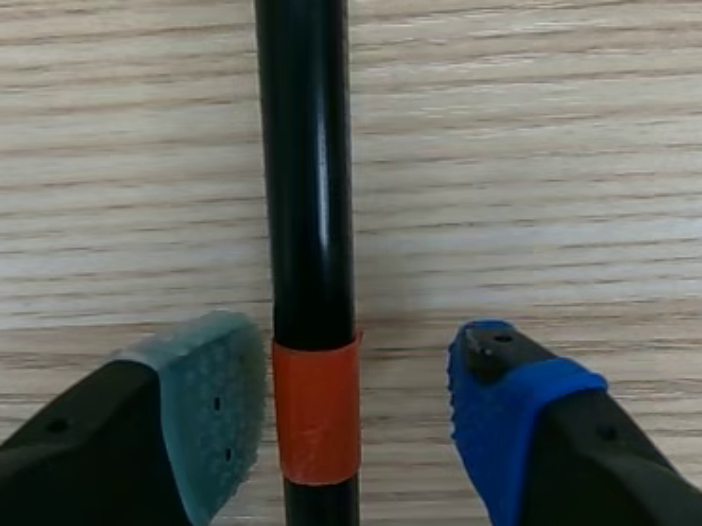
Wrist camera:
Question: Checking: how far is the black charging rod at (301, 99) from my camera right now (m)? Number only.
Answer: 0.09

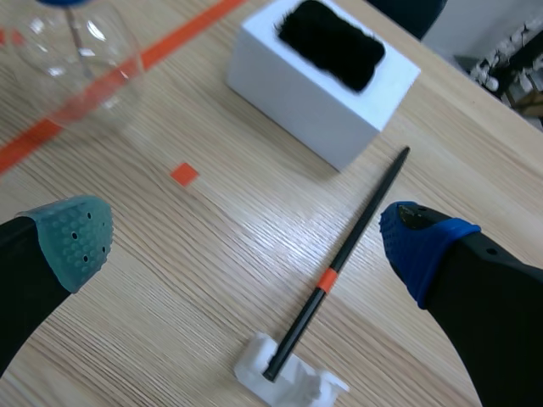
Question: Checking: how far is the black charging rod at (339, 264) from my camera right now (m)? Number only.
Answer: 0.29

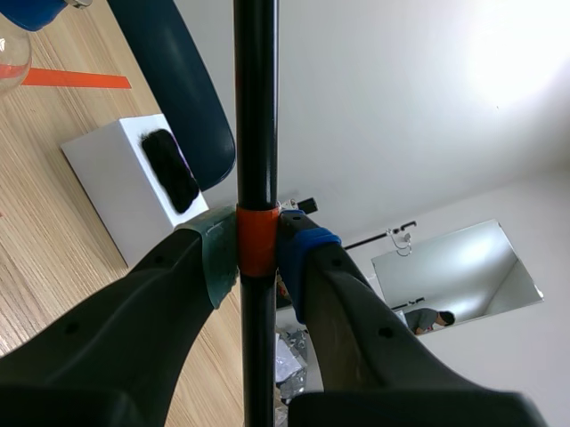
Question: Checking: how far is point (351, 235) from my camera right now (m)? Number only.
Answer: 2.63

